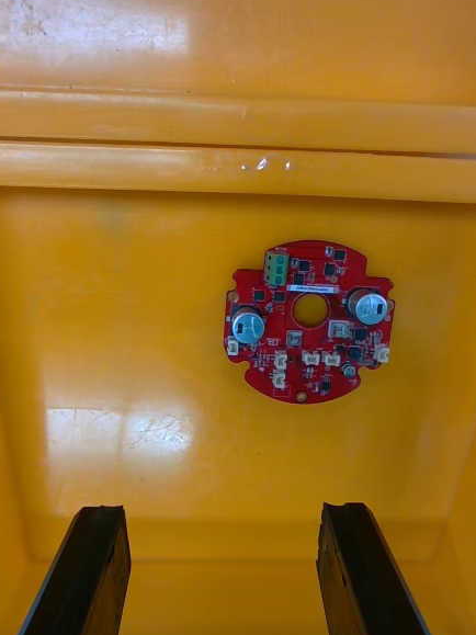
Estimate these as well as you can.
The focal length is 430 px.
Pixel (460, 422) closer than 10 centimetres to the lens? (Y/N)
N

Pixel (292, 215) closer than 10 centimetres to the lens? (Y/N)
N

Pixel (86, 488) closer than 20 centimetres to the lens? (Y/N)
N

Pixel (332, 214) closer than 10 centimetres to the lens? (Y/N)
N

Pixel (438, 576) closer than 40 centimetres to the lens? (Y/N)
Y

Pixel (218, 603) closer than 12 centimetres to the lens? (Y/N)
N

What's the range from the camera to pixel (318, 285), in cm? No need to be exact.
23 centimetres

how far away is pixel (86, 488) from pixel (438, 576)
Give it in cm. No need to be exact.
26 centimetres

